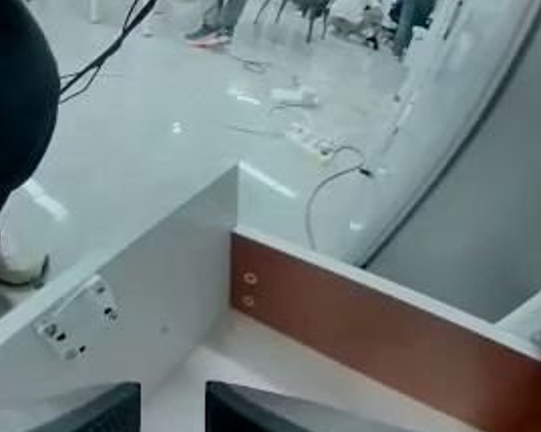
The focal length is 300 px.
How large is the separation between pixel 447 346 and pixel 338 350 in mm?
82

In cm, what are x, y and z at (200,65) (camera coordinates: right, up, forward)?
(-30.6, 73.9, 138.8)

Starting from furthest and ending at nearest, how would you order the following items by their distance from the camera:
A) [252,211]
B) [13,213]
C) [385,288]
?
[252,211] > [13,213] > [385,288]

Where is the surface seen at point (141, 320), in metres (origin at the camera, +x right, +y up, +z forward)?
(-0.073, -0.062, 0.159)

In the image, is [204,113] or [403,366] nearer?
[403,366]

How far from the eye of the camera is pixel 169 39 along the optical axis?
156.2 centimetres

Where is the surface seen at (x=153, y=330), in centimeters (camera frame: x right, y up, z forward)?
(-7.1, -7.3, 17.3)

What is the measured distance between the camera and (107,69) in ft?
3.690

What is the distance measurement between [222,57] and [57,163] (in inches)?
46.46

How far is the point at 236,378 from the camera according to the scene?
0.726 ft

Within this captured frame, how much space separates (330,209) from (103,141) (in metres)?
0.692

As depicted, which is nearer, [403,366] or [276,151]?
[403,366]

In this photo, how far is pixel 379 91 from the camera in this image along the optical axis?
190.9cm

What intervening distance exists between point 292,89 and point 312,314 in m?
1.429

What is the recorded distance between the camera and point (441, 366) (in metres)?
0.202

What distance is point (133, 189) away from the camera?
697mm

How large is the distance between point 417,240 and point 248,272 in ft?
1.532

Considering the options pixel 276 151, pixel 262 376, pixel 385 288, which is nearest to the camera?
pixel 385 288

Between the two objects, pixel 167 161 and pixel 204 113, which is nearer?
pixel 167 161

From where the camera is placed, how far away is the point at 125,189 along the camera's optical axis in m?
0.687

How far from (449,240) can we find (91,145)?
89.2 cm

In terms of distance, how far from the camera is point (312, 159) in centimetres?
106.4

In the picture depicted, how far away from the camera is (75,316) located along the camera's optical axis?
4.41 inches
